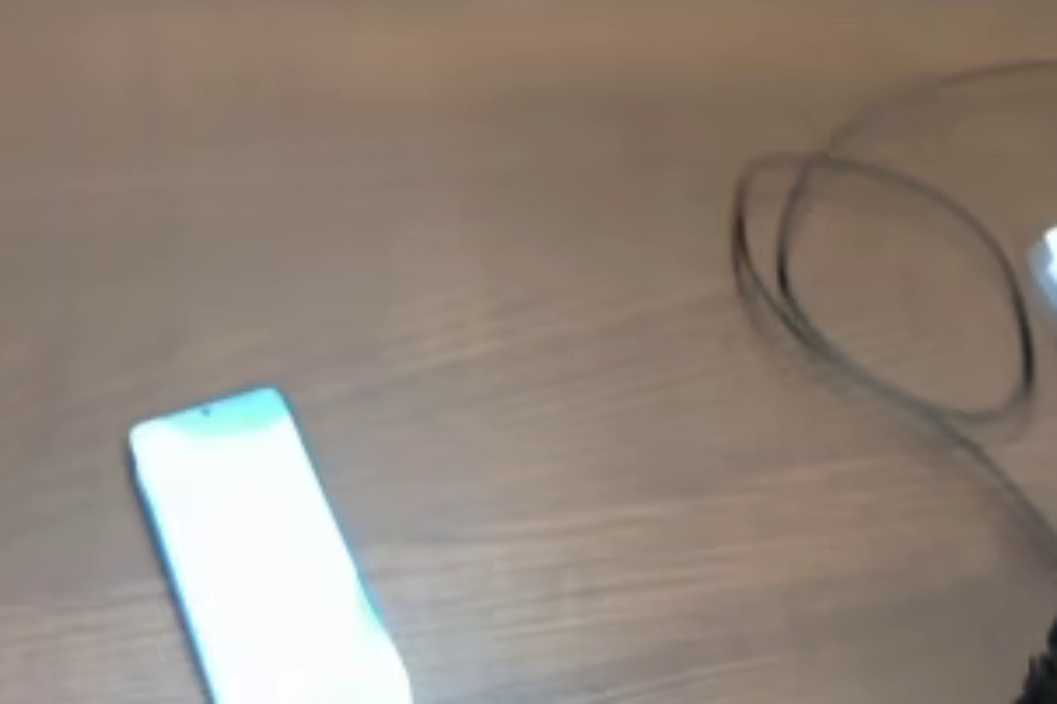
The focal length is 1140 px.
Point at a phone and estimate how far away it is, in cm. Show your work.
Position in the image: (302, 670)
Edges: (182, 619), (351, 560)
Span in the image = √((351 − 182)² + (619 − 560)²) = 179 px
Actual span ≈ 7.5 cm
Distance from the camera = focal length × actual span ÷ span in the image = 1140 × 7.5 ÷ 179 = 47.8 cm
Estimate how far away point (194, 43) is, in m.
0.648
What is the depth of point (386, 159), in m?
0.642
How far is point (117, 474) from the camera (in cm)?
49.8
